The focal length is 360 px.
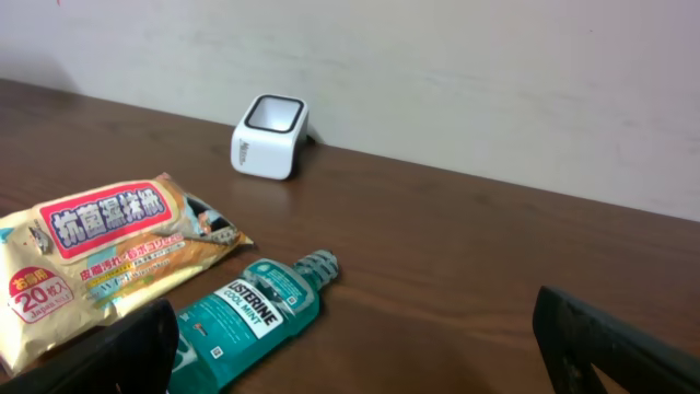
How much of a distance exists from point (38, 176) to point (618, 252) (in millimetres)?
727

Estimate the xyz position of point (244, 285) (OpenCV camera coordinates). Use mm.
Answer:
(-77, 67, 266)

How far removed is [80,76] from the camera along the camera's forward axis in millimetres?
678

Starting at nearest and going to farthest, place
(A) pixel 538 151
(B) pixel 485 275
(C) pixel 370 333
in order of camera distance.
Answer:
1. (C) pixel 370 333
2. (B) pixel 485 275
3. (A) pixel 538 151

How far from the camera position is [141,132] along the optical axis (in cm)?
57.3

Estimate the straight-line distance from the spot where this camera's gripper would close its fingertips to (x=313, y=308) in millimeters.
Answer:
198

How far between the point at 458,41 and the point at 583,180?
11.66 inches

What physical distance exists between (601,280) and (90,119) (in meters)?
0.777

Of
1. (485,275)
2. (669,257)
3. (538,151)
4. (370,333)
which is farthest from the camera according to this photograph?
(538,151)

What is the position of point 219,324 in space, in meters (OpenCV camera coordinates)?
(-0.085, 0.086, 0.236)

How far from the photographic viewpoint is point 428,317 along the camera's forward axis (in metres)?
0.317

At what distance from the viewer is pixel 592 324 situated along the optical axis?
72 mm

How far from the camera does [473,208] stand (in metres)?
0.497

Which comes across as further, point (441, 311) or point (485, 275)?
point (485, 275)

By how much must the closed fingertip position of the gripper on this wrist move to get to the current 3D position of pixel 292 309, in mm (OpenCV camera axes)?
(-40, 50, 170)

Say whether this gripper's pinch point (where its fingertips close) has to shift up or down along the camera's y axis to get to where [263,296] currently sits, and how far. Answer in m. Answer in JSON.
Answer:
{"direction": "down", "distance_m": 0.039}

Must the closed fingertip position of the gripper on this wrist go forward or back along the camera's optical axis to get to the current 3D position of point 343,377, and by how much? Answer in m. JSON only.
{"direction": "forward", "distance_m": 0.164}

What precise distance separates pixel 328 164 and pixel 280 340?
0.340m

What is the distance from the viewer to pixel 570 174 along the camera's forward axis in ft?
1.835

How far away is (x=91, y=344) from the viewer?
0.071 meters

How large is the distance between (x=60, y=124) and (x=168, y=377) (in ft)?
2.117

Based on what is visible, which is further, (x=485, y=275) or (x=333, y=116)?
(x=333, y=116)

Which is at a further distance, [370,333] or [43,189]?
[43,189]

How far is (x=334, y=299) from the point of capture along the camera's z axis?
322 millimetres

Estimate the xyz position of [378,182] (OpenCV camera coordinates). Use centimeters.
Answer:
(4.8, -2.0, 53.0)

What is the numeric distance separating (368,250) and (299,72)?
338 mm

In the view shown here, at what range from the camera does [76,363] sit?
0.210 ft
